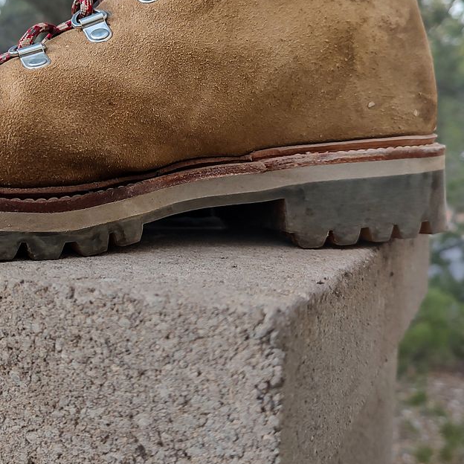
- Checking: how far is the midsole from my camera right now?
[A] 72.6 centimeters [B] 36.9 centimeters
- [B]
